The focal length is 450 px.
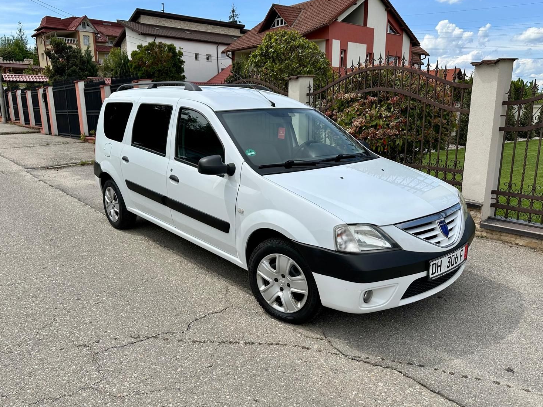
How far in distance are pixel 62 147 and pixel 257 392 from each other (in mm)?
14824

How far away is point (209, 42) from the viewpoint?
50354 mm

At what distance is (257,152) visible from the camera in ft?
12.9

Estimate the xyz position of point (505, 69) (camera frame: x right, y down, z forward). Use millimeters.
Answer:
(2871, -1645, 5541)

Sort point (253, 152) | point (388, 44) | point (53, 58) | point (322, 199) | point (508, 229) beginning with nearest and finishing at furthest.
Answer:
point (322, 199)
point (253, 152)
point (508, 229)
point (388, 44)
point (53, 58)

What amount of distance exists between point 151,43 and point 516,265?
36.8 m

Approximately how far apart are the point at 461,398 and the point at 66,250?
4.47m

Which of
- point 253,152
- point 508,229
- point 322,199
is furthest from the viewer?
point 508,229

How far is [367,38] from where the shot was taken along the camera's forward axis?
33539 mm

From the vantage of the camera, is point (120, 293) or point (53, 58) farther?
point (53, 58)

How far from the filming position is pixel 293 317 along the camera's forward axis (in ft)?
11.4

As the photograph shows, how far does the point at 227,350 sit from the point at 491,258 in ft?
11.2

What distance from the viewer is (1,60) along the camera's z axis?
6892 cm

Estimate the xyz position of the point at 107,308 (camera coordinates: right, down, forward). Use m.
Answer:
(-1.42, 0.91, 3.84)

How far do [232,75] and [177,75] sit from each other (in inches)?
621

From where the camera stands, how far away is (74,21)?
6653 centimetres

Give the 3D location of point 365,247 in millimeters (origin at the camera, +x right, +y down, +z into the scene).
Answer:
(650, 306, 3114)

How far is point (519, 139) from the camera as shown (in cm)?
1849

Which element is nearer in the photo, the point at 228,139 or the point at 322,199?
the point at 322,199

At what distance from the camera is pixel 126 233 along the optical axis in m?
5.94

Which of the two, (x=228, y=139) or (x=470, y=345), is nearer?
(x=470, y=345)

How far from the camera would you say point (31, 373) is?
2941 mm

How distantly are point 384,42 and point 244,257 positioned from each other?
117 feet
